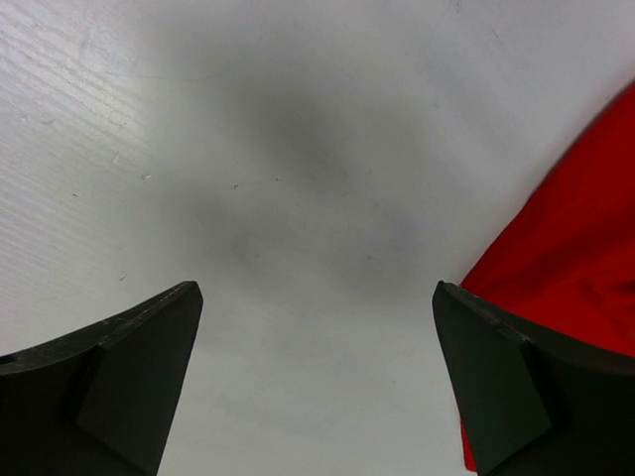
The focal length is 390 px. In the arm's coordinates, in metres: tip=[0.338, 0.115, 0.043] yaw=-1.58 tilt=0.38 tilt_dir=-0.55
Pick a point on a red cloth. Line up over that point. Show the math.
Red cloth: at (559, 268)
Where the gripper would land: (298, 238)
Offset right in the picture ≈ 0.122 m
Offset up in the picture ≈ -0.017 m
Picture right, in the arm's axes = (cos(yaw), sin(yaw)) = (cos(-1.58), sin(-1.58)) = (-0.009, -1.000)
Picture up, in the arm's axes = (-sin(yaw), cos(yaw)) = (1.000, -0.009)
Move = offset right × picture right + offset up × picture up = 0.122 × (-0.009, -1.000) + (-0.017) × (1.000, -0.009) = (-0.018, -0.122) m
Target = tip + move = (0.338, 0.115) + (-0.018, -0.122) = (0.320, -0.007) m
Distance to move = √((-0.018)² + (-0.122)²) = 0.123 m
Lined up before the move (within 0.02 m)? 0.123 ≥ 0.02, so no
